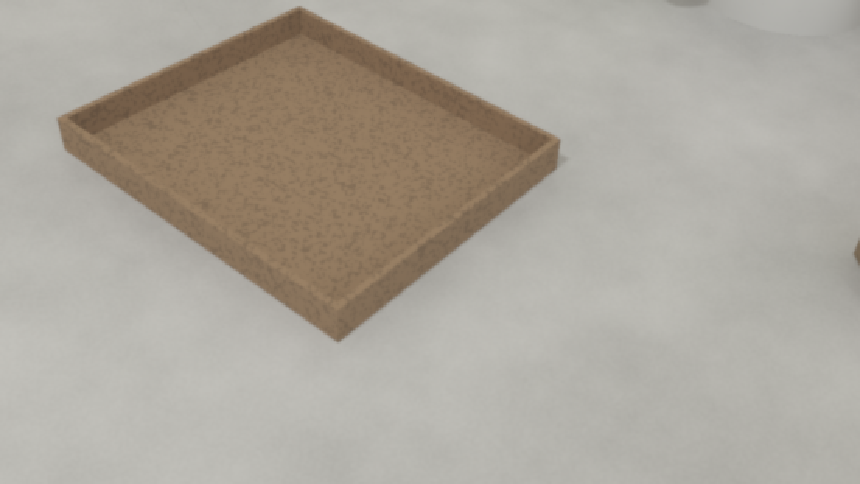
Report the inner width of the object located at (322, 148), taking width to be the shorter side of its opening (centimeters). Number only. 9.0
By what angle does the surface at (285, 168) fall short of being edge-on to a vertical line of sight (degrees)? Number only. 90
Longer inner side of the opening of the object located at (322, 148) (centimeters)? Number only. 10.8
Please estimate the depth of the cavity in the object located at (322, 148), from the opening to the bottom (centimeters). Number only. 1.0
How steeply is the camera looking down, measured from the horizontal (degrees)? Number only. 43
